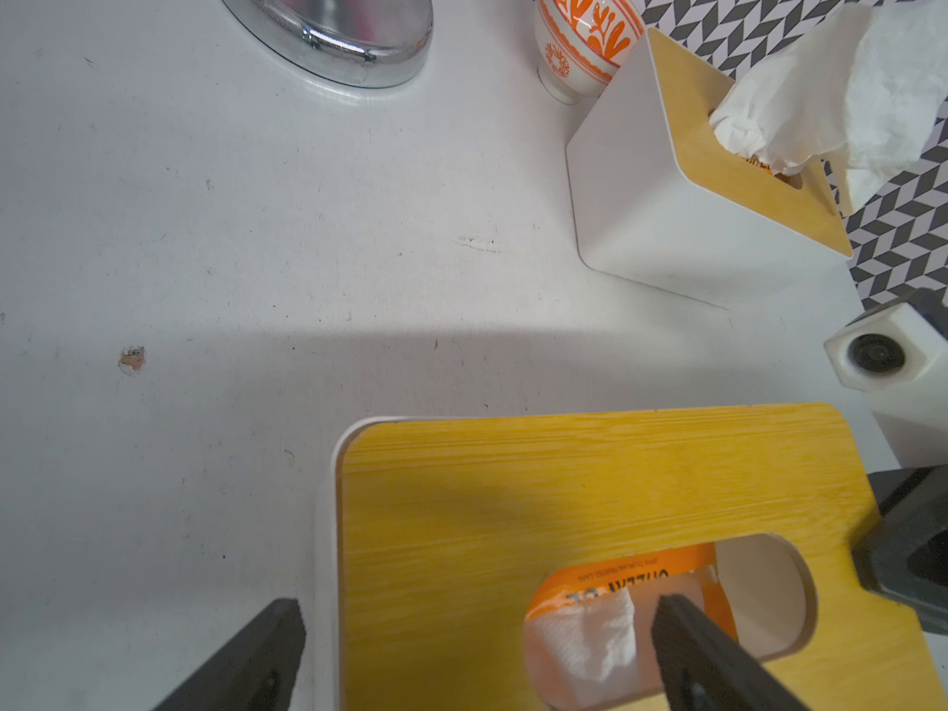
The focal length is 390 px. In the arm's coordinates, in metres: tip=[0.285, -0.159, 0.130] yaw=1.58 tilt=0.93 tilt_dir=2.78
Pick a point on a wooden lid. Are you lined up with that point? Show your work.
Wooden lid: pixel (565, 493)
Going straight down, the gripper lands at: (435, 600)
Gap right in the image ≈ 0.044 m
Gap up in the image ≈ 0.029 m
Image right, in the arm's axes = (cos(yaw), sin(yaw)) = (cos(1.58), sin(1.58)) = (-0.009, 1.000)
Image up, in the arm's axes = (-sin(yaw), cos(yaw)) = (-1.000, -0.009)
Move = gap right × image right + gap up × image up = 0.044 × (-0.009, 1.000) + 0.029 × (-1.000, -0.009) = (-0.029, 0.044) m
Goal = tip + move = (0.285, -0.159) + (-0.029, 0.044) = (0.256, -0.115) m
Distance to move = √((-0.029)² + 0.044²) = 0.053 m
Lined up (within 0.02 m)? 0.053 ≥ 0.02, so no
